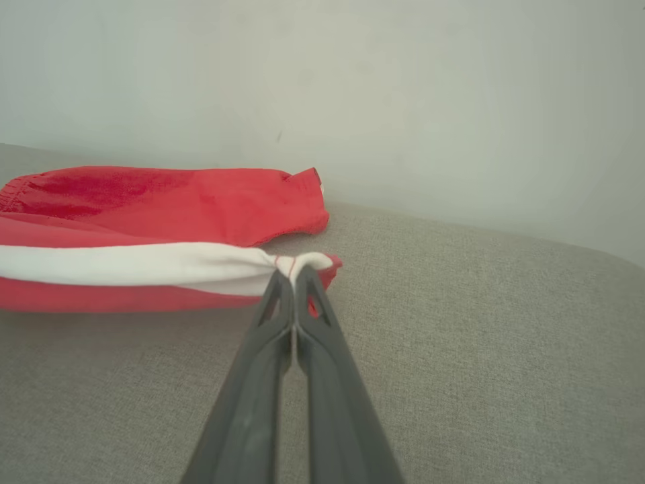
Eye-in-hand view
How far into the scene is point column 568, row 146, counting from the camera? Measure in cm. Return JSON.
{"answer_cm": 43.9}

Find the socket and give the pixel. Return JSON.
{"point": null}

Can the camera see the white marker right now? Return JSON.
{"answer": false}

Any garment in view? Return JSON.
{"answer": true}

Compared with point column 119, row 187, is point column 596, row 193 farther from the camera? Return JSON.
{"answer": true}

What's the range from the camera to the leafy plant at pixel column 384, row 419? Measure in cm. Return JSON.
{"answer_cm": null}

